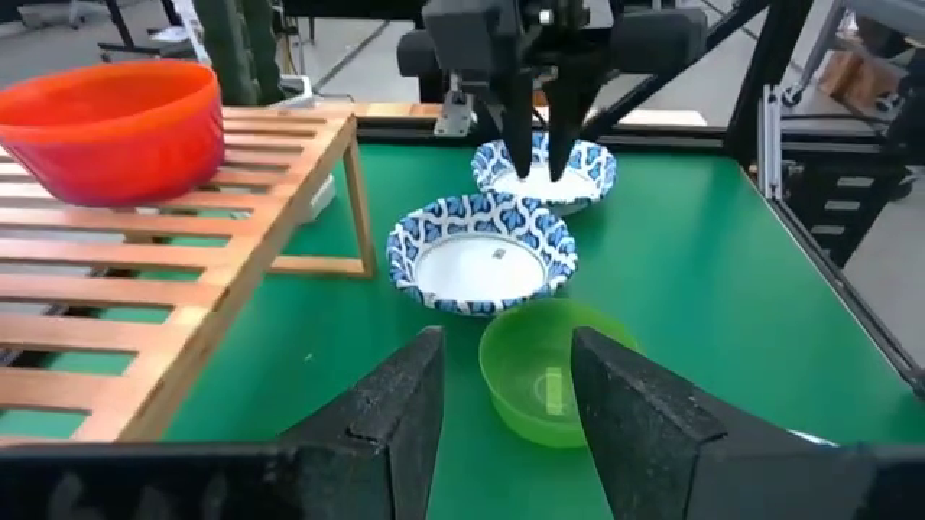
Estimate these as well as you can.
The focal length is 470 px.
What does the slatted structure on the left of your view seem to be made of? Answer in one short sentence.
It seems to be made of wood.
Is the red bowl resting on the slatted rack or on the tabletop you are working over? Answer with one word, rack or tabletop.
Rack
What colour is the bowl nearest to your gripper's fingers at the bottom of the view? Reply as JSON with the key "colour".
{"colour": "green"}
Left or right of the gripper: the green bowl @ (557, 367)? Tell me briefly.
Pretty sure it's right.
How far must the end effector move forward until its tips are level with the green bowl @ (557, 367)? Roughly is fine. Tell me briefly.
24 cm or so.
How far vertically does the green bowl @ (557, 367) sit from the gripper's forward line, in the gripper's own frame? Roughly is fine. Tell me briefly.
Jog 16 cm down.
